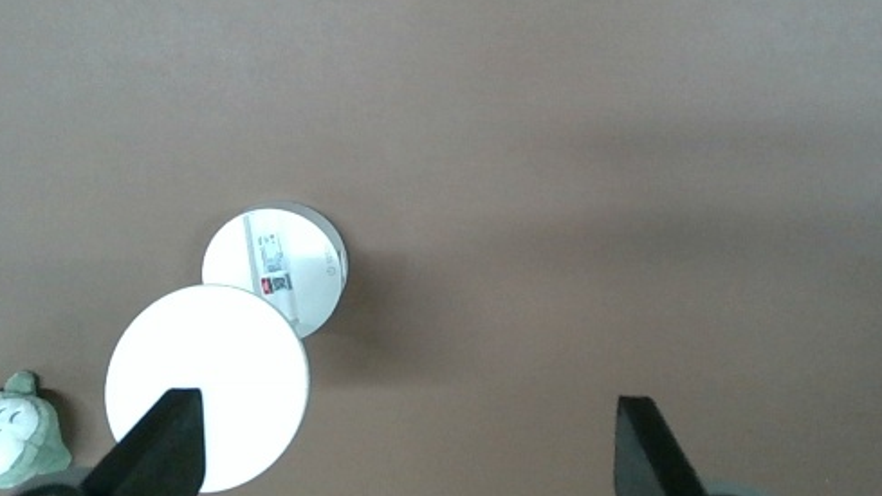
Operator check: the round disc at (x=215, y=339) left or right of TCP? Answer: Left.
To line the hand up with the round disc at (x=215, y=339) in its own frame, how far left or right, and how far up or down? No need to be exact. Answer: Left: 5 in, down: 2 in.
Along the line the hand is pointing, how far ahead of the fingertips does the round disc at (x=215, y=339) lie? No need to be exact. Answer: Around 9 in.
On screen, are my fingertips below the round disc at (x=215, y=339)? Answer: Yes.
